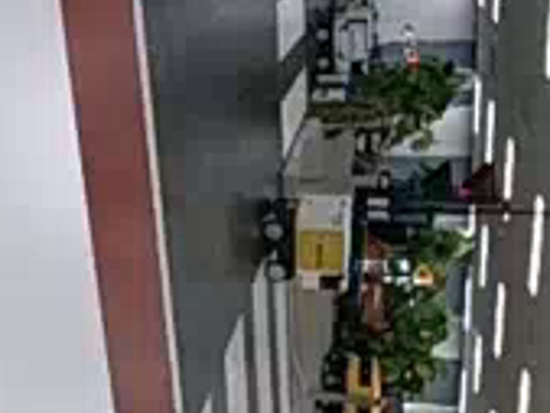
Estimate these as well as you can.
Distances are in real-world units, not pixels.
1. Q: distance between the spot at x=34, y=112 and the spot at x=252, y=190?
5.1 metres
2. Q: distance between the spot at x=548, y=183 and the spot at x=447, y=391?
6.1 metres
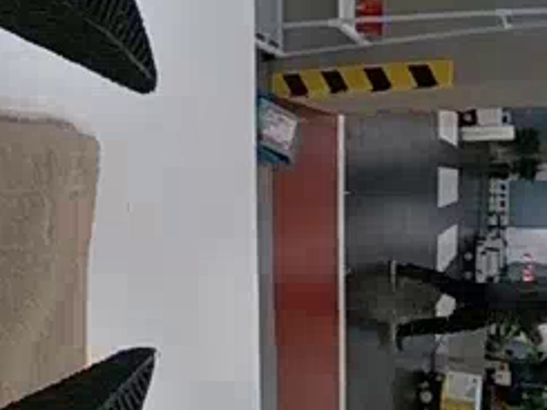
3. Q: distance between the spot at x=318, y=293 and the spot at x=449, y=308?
5.4 metres
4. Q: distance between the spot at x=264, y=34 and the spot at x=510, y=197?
8.8 metres
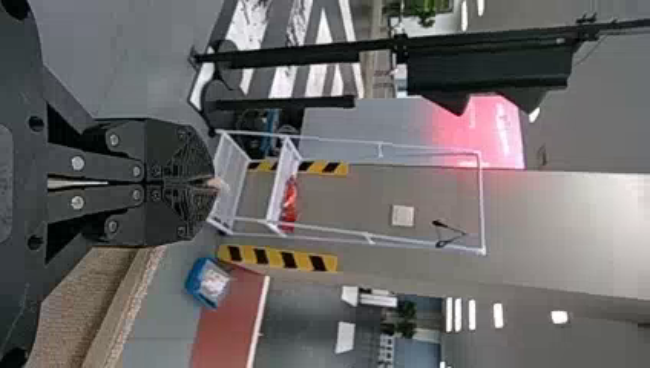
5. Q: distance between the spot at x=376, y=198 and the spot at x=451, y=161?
0.5 metres
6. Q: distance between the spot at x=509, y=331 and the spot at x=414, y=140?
4.2 metres
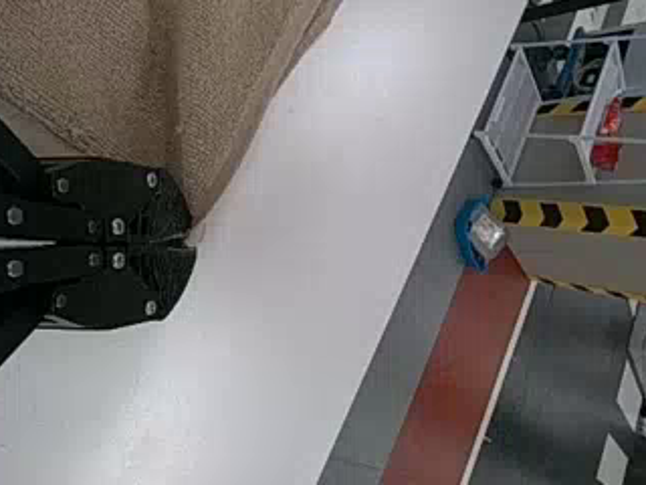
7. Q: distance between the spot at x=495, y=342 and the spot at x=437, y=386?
0.6 metres
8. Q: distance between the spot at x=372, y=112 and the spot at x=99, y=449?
0.3 metres
